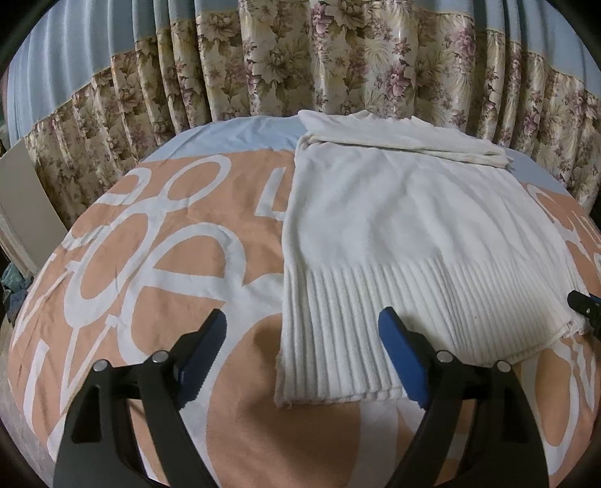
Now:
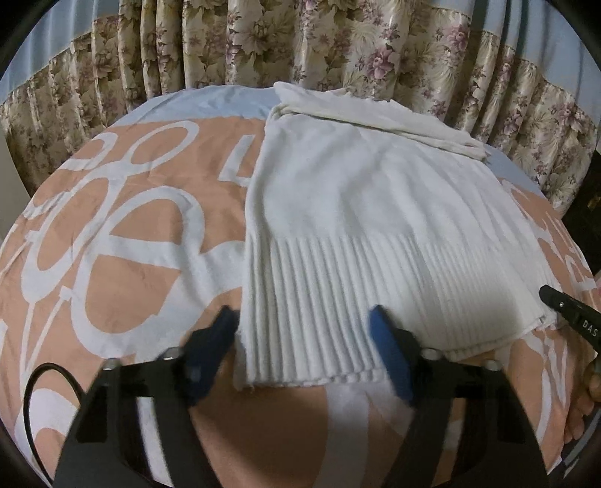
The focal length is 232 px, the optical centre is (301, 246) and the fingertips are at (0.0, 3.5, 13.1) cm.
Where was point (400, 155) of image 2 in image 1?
[425, 176]
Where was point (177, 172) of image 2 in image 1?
[215, 209]
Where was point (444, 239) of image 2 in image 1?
[470, 258]
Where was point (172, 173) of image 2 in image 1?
[210, 209]
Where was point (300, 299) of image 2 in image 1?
[334, 324]
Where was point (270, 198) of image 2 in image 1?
[305, 231]
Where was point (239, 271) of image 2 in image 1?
[280, 301]
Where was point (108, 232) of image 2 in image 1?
[152, 265]
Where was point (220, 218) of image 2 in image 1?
[259, 252]
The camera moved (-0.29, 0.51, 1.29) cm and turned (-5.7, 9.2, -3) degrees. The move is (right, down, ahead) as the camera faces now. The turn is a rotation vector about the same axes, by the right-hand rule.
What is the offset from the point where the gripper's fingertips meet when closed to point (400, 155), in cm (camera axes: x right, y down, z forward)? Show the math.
Match in image 1: (425, 176)
Lens distortion: too large to triangulate
Depth by eye ≈ 25.5 cm
Right of the camera ≈ 12.5 cm
Down from the camera ≈ -11.4 cm
From the fingertips = (right, down, depth) - fingertips = (12.5, -11.4, 25.5) - (0.0, 3.5, 13.1) = (12.5, -14.9, 12.4) cm
Would closing now pinch that exact spot? no
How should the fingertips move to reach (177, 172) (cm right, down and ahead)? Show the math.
Match in image 1: (215, 209)
Lens distortion: too large to triangulate
Depth by eye ≈ 19.9 cm
Right of the camera ≈ -12.3 cm
Down from the camera ≈ -7.3 cm
From the fingertips = (right, down, depth) - fingertips = (-12.3, -7.3, 19.9) - (0.0, 3.5, 13.1) = (-12.3, -10.8, 6.8) cm
Would closing now pinch that exact spot? no
